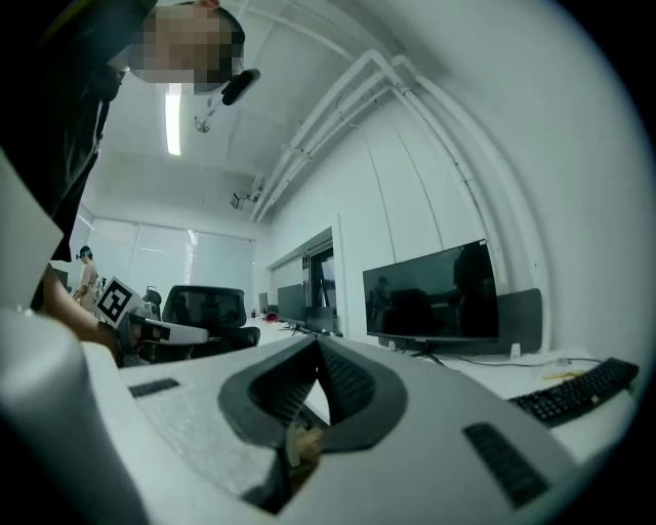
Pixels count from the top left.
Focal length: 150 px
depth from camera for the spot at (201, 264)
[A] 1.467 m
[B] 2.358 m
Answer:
[B]
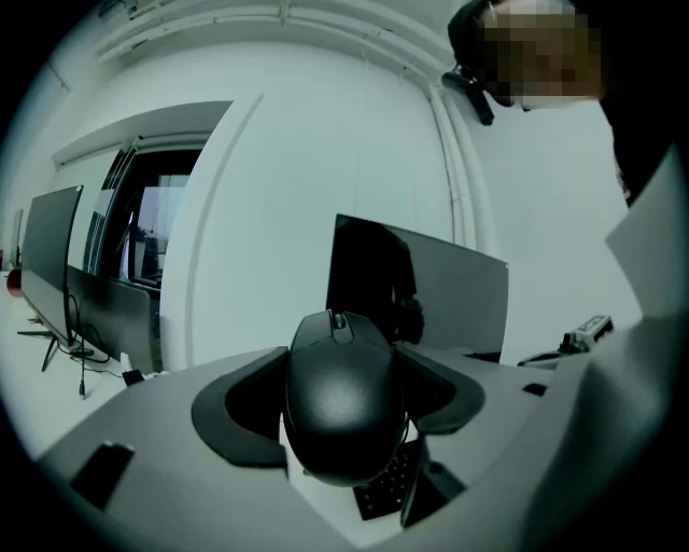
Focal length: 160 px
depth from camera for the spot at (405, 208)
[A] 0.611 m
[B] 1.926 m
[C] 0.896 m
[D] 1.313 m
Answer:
[A]
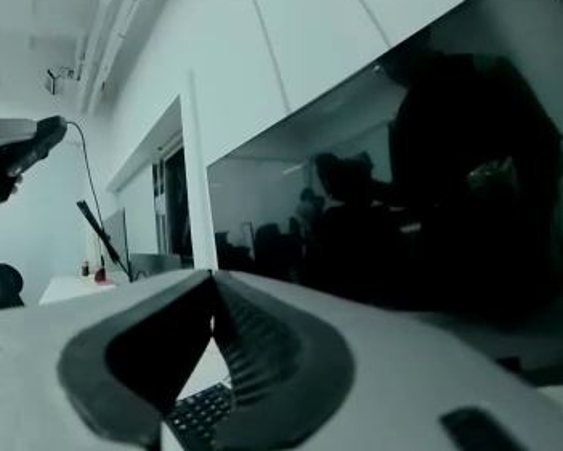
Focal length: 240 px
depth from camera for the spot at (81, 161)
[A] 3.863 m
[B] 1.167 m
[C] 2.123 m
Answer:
[C]
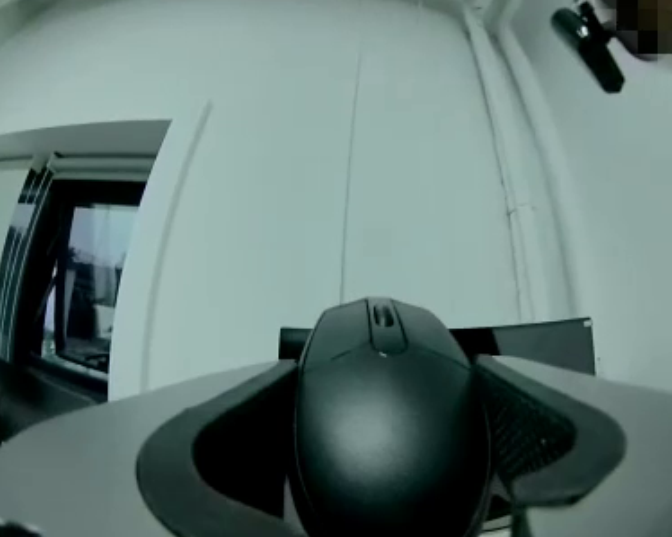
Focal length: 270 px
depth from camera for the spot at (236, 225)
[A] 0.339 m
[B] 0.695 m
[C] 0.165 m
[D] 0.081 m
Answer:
[B]
